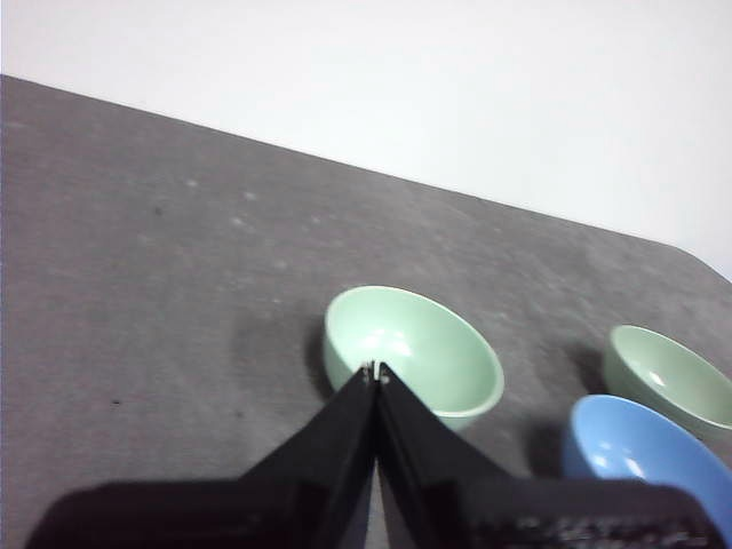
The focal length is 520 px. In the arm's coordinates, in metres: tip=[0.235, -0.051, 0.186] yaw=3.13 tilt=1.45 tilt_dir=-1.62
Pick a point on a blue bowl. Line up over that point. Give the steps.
Blue bowl: at (641, 459)
Going straight down, the gripper lands: below the picture
Gap right in the picture ≈ 0.285 m
Gap up in the picture ≈ 0.199 m
Picture right, in the arm's axes = (cos(yaw), sin(yaw)) = (cos(3.13), sin(3.13)) = (-1.000, 0.012)
Picture up, in the arm's axes = (-sin(yaw), cos(yaw)) = (-0.012, -1.000)
Move = gap right × picture right + gap up × picture up = 0.285 × (-1.000, 0.012) + 0.199 × (-0.012, -1.000) = (-0.287, -0.196) m
Goal = tip + move = (0.235, -0.051) + (-0.287, -0.196) = (-0.052, -0.247) m
Distance to move = √((-0.287)² + (-0.196)²) = 0.348 m
Lined up before the move (within 0.02 m)? 0.348 ≥ 0.02, so no
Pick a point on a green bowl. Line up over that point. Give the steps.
Green bowl: at (414, 353)
Going straight down, the gripper lands: below the picture
Gap right in the picture ≈ 0.091 m
Gap up in the picture ≈ 0.249 m
Picture right, in the arm's axes = (cos(yaw), sin(yaw)) = (cos(3.13), sin(3.13)) = (-1.000, 0.012)
Picture up, in the arm's axes = (-sin(yaw), cos(yaw)) = (-0.012, -1.000)
Move = gap right × picture right + gap up × picture up = 0.091 × (-1.000, 0.012) + 0.249 × (-0.012, -1.000) = (-0.094, -0.248) m
Goal = tip + move = (0.235, -0.051) + (-0.094, -0.248) = (0.141, -0.299) m
Distance to move = √((-0.094)² + (-0.248)²) = 0.265 m
Lined up before the move (within 0.02 m)? 0.265 ≥ 0.02, so no
